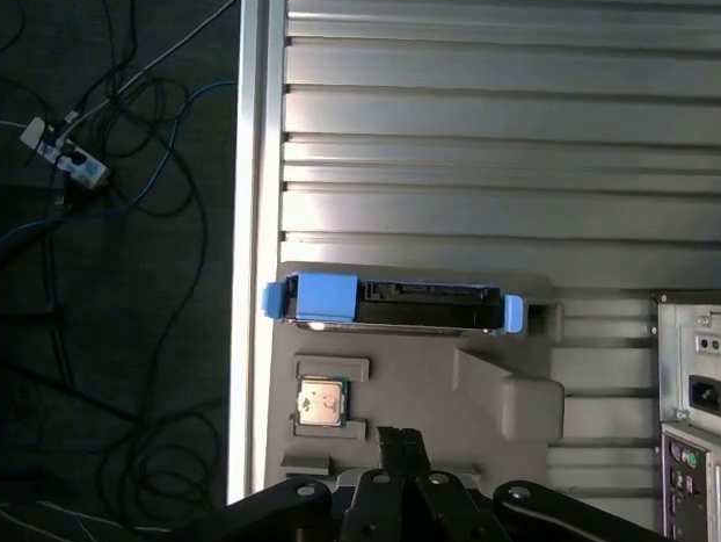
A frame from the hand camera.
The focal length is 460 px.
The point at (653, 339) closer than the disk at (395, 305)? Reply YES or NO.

NO.

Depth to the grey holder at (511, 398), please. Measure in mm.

Approx. 217 mm.

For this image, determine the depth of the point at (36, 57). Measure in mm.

Approx. 1145 mm.

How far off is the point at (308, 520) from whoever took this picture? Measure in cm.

Approx. 10.3 cm.

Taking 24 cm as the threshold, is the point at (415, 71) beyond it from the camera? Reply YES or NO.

YES.

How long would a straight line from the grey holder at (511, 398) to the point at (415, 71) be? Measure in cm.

Approx. 26.7 cm.

